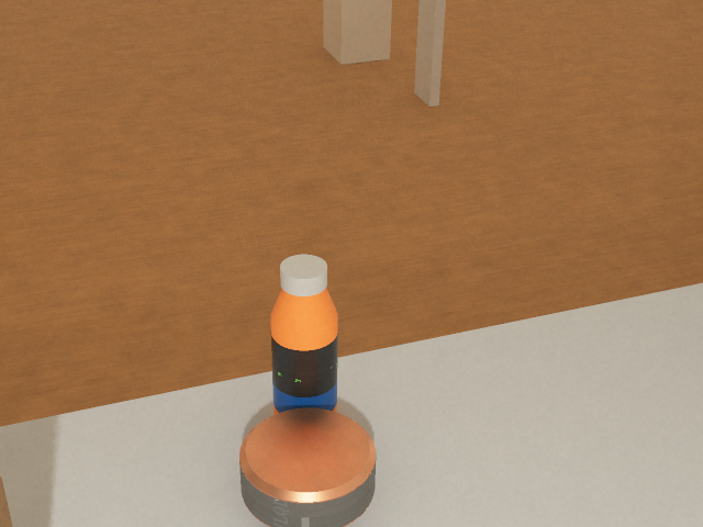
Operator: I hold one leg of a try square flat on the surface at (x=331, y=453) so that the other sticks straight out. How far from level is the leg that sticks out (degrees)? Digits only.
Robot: 90
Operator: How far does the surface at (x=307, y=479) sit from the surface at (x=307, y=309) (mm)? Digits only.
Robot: 106
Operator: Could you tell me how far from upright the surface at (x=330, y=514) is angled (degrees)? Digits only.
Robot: 0
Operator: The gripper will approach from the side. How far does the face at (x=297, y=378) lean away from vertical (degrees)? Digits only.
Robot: 0
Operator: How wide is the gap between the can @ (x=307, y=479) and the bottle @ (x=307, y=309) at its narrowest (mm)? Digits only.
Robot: 6
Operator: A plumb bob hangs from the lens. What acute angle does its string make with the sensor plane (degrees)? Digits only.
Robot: 31
